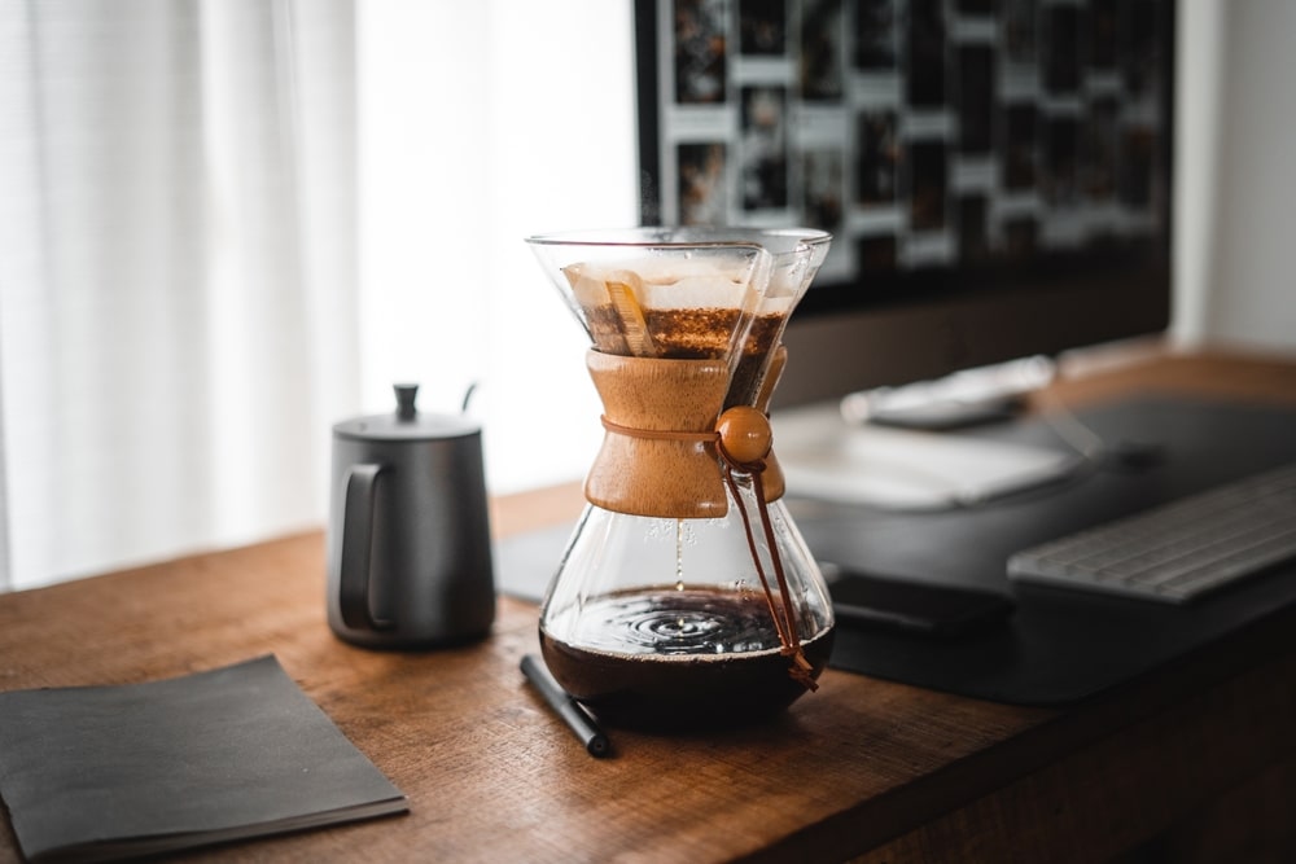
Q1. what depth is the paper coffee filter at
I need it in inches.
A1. 35.7

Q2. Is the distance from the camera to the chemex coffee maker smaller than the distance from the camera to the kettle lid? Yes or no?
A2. yes

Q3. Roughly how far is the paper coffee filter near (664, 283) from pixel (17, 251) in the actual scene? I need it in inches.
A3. 26.0

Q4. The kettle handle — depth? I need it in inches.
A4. 40.6

